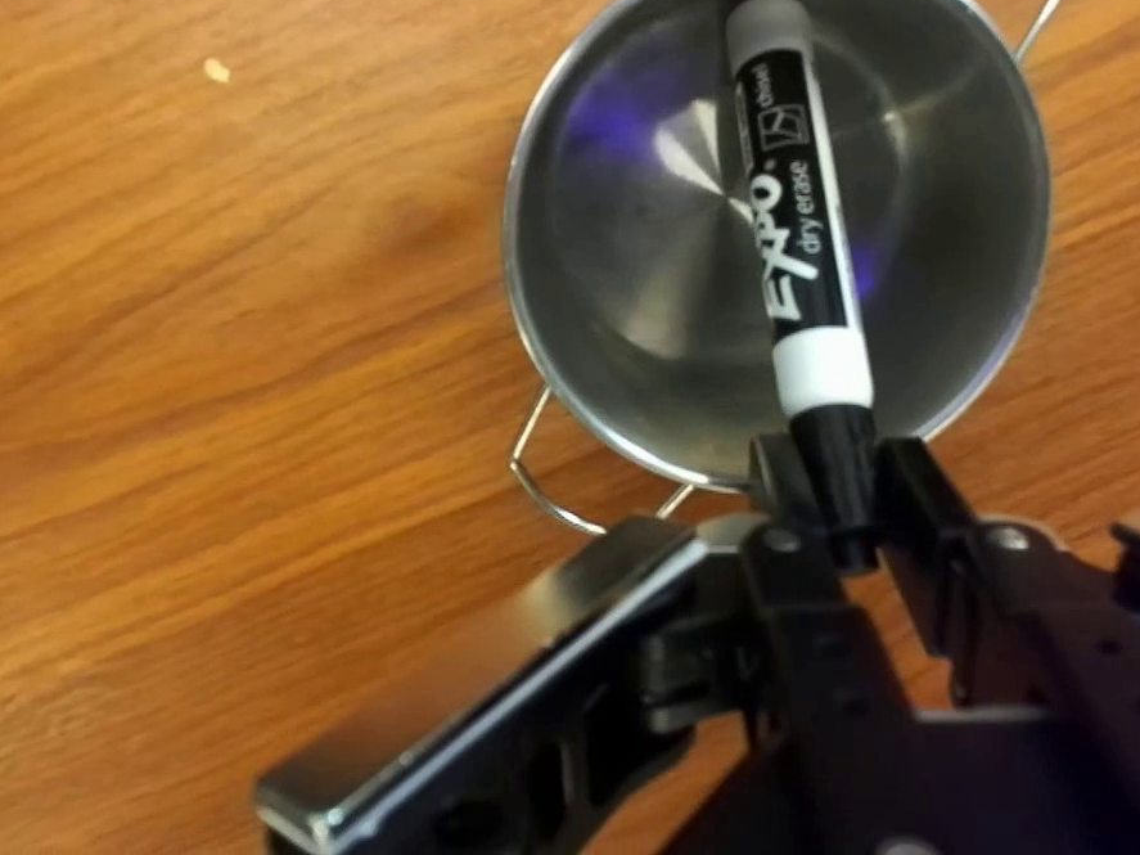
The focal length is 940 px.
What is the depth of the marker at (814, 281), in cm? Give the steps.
True span ≈ 1.6 cm
Opposite edges: (762, 291), (852, 275)
Span in the image = √((852 − 762)² + (291 − 275)²) = 91 px
Distance from the camera = focal length × true span / span in the image = 940 × 1.6 / 91 = 16.5 cm
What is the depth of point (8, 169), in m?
0.208
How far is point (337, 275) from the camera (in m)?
0.220
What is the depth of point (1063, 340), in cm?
24.2
